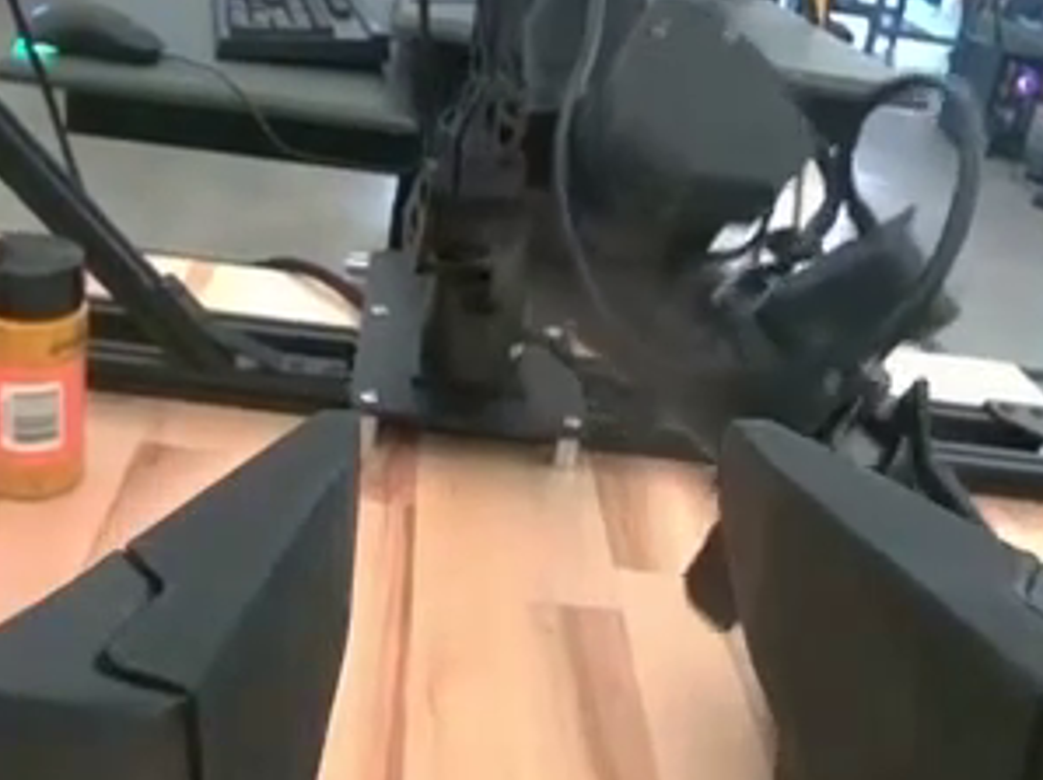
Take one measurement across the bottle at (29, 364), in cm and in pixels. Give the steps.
Actual size ≈ 11.7 cm
Endpoints: (29, 236), (29, 498)
Apparent size = 498 - 236 = 262 px
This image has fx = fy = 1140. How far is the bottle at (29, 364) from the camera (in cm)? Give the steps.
Distance from the camera = focal length · actual size / apparent size = 1140 · 11.7 / 262 = 50.9 cm
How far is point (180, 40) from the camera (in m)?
1.052
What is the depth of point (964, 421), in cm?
67.5
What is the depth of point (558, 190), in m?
0.392
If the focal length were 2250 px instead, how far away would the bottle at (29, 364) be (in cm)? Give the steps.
Distance from the camera = focal length · actual size / apparent size = 2250 · 11.7 / 262 = 100.5 cm
